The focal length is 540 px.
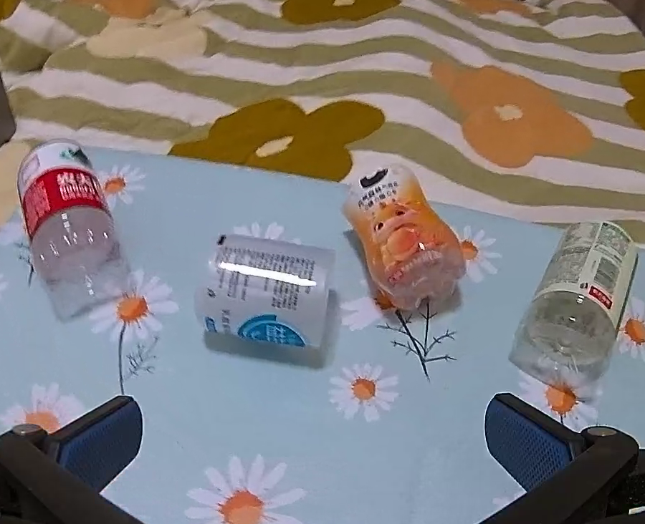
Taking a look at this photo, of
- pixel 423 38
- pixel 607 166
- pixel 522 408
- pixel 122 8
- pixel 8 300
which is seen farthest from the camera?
pixel 122 8

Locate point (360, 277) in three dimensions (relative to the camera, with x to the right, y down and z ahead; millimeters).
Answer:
(26, 10, 365)

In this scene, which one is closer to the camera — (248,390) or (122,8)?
(248,390)

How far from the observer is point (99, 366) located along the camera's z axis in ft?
1.016

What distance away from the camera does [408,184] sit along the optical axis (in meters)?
0.349

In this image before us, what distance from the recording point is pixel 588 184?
28.22 inches

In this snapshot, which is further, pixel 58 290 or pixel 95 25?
pixel 95 25

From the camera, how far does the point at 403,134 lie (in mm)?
713

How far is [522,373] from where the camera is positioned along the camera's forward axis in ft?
1.051

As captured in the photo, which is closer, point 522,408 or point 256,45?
point 522,408

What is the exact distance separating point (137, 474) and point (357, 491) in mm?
122

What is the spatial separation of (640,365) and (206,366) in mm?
297

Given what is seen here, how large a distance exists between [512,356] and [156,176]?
308 mm

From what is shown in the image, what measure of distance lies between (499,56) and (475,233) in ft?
2.308

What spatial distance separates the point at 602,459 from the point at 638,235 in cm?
57.6

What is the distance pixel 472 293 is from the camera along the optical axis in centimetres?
36.0

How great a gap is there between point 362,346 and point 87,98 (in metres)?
0.739

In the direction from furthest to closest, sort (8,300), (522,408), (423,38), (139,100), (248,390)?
(423,38) > (139,100) > (8,300) > (248,390) > (522,408)

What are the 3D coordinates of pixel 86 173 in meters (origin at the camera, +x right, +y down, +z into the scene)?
(-0.169, -0.064, 0.354)

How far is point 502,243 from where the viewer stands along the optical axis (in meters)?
0.393

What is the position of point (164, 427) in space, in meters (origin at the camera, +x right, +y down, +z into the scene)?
(-0.090, 0.094, 0.287)

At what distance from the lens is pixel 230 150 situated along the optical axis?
74.9 centimetres

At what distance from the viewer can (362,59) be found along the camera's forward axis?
0.860 metres
